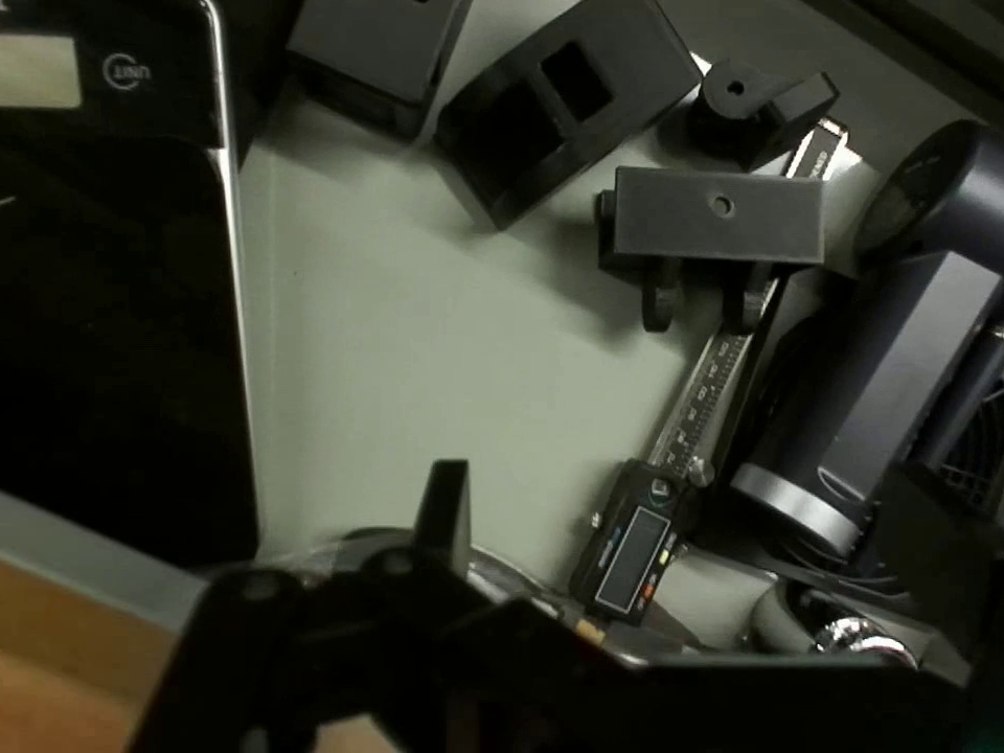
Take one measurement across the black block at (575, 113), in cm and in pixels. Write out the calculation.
Actual size ≈ 4.5 cm
Endpoints: (524, 42), (605, 155)
Size in pixels = √((605 − 524)² + (155 − 42)²) = 139 px
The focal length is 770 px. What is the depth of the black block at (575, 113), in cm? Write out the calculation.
Depth = focal length × actual size ÷ size in pixels = 770 × 4.5 ÷ 139 = 24.9 cm
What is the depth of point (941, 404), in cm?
29.2
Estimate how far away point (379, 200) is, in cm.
29.3
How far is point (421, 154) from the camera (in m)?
0.29
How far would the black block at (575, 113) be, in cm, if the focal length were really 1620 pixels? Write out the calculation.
Depth = focal length × actual size ÷ size in pixels = 1620 × 4.5 ÷ 139 = 52.4 cm
